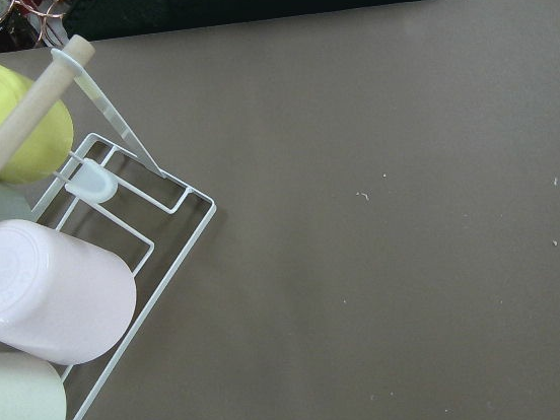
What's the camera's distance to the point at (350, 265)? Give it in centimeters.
approx. 39.0 cm
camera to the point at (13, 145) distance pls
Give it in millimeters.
approx. 237 mm
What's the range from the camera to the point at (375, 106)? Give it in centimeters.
approx. 43.3 cm
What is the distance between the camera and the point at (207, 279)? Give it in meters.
approx. 0.388 m
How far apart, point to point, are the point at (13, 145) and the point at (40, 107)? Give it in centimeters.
approx. 2.4 cm
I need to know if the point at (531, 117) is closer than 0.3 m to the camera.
nope
